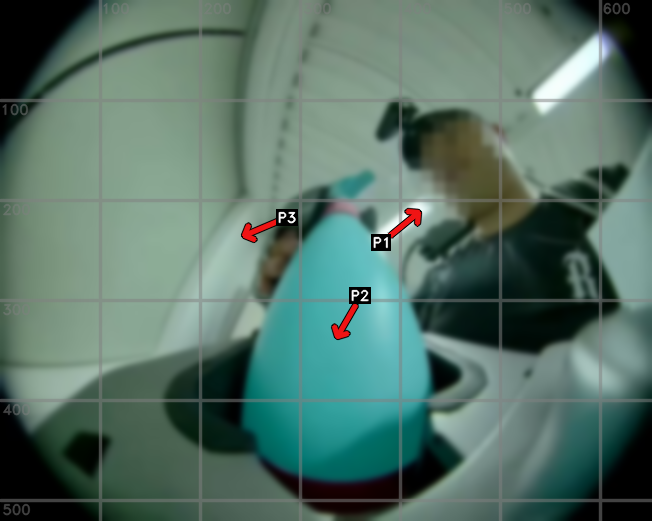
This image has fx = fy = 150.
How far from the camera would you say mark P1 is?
142cm
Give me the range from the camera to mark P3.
219cm
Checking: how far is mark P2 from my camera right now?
6cm
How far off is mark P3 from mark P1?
237cm
